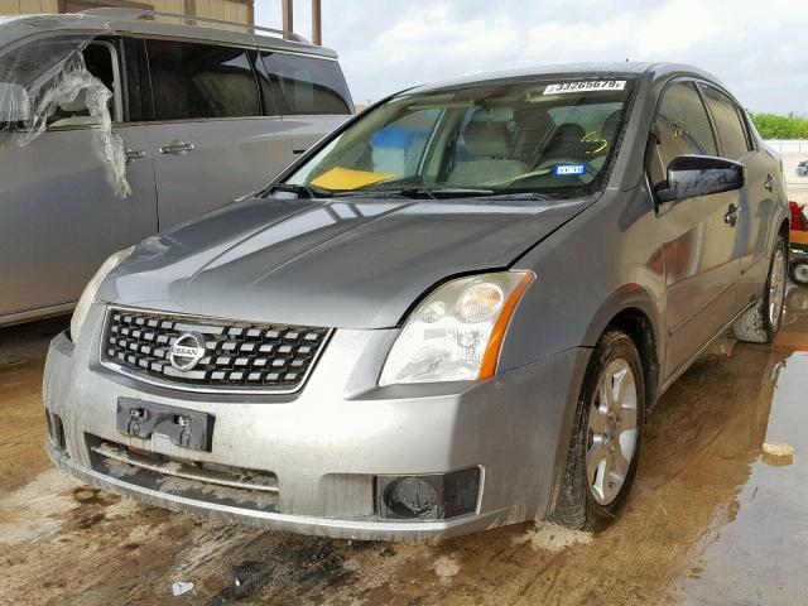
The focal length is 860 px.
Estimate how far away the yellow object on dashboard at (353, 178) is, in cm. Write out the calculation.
Edge pixels: (314, 178), (394, 178)
Physical size: about 32.2 cm
Size in pixels = 394 - 314 = 80 px
Distance from the camera = focal length * physical size / size in pixels = 860 * 32.2 / 80 = 346.2 cm
